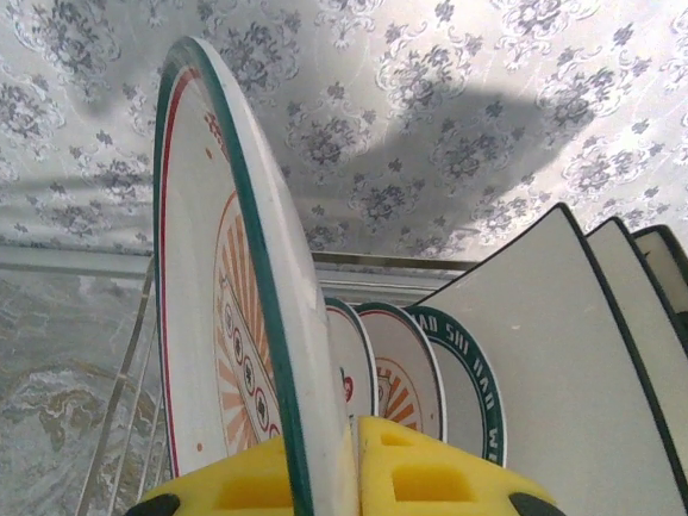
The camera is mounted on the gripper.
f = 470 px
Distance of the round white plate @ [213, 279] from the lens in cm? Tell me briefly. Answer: The depth of the round white plate @ [213, 279] is 17.7 cm.
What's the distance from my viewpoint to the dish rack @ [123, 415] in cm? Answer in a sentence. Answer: Along the camera's viewing axis, the dish rack @ [123, 415] is 38.4 cm out.
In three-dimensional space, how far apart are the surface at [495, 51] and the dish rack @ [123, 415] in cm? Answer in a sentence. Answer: The direct distance between the surface at [495, 51] and the dish rack @ [123, 415] works out to 39.8 cm.
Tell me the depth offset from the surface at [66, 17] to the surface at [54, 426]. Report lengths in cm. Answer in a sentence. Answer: With the surface at [66, 17] set to zero depth, the surface at [54, 426] sits at 8.7 cm.
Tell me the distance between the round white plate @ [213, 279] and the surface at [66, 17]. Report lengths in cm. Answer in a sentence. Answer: The distance from the round white plate @ [213, 279] to the surface at [66, 17] is 22.4 cm.
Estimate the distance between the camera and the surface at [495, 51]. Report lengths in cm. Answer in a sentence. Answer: Relative to the camera, the surface at [495, 51] sits at a depth of 30.4 cm.
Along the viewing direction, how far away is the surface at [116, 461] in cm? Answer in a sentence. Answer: Relative to the camera, the surface at [116, 461] sits at a depth of 36.3 cm.
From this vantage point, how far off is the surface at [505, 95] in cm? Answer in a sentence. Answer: From where the picture was taken, the surface at [505, 95] is about 33.1 cm away.
